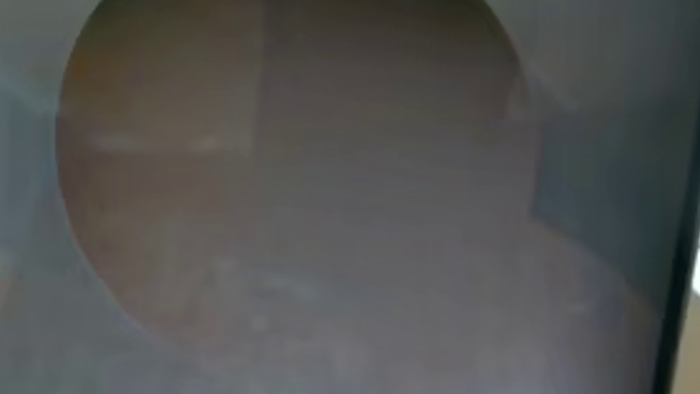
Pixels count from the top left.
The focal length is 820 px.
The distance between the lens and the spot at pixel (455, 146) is 8 centimetres.
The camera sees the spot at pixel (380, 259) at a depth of 8 centimetres.
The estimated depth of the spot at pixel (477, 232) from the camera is 8 centimetres.
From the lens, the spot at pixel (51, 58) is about 7 centimetres away.
